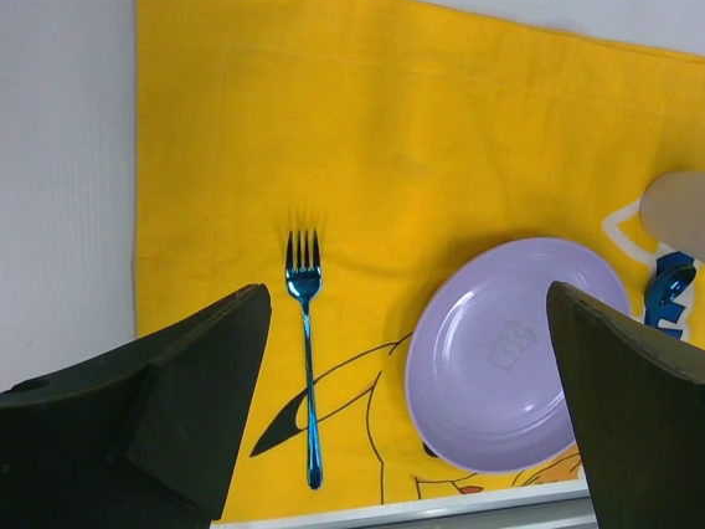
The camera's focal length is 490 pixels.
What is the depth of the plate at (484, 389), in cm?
38.7
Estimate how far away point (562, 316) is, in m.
0.13
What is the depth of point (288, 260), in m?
0.33
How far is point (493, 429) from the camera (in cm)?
40.4
